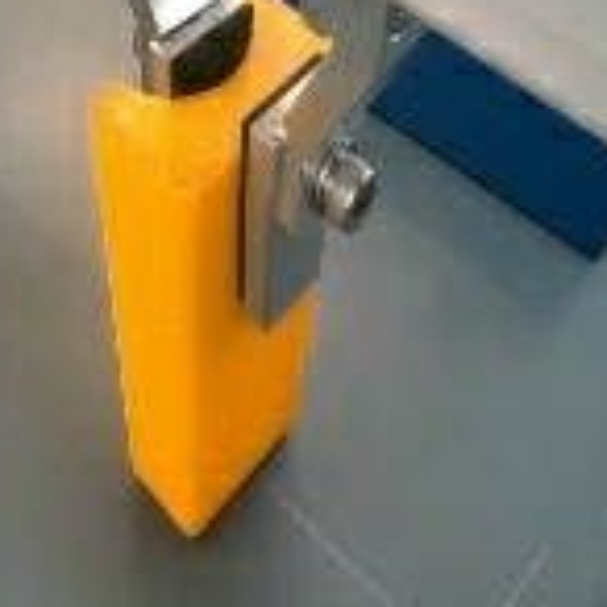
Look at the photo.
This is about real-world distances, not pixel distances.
Euclidean point column 463, row 27–point column 476, row 118:
20.8 cm
camera distance difference point column 130, row 27 vs point column 463, row 27:
23.1 cm
point column 380, row 239 or point column 22, row 363 farther away:
point column 380, row 239
